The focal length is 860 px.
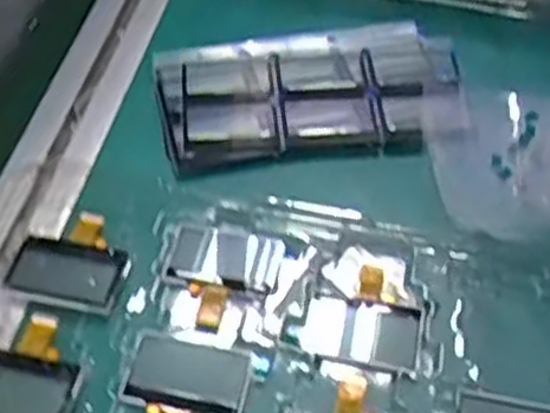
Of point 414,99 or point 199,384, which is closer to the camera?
point 199,384

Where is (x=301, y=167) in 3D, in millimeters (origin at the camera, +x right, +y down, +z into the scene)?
(12, -19, 411)

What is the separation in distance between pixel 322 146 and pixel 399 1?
0.381 feet

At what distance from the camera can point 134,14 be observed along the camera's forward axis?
0.480m

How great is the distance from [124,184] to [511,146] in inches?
7.11

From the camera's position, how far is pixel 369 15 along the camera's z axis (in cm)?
48.2

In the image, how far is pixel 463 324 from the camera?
13.65 inches

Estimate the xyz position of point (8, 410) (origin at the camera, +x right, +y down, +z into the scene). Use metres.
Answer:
(-0.098, 0.075, 0.317)

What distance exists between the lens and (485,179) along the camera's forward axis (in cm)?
39.7

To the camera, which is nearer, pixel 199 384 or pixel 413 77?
pixel 199 384

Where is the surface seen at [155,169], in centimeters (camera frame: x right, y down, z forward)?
(-5.5, -1.7, 39.9)

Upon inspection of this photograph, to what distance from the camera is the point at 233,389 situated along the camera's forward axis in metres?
0.327

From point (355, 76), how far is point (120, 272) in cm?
16.3

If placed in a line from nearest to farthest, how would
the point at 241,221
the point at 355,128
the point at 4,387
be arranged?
the point at 4,387
the point at 241,221
the point at 355,128

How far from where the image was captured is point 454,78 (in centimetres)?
43.5

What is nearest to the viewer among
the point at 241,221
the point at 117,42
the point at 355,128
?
the point at 241,221

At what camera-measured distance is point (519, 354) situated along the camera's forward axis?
0.344 metres

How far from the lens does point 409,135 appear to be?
412mm

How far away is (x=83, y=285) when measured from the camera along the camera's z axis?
0.352 m

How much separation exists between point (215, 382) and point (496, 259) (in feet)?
0.421

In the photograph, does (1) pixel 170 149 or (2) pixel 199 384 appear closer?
(2) pixel 199 384

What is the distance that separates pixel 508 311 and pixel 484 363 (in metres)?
0.033

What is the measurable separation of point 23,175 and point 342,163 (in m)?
0.149
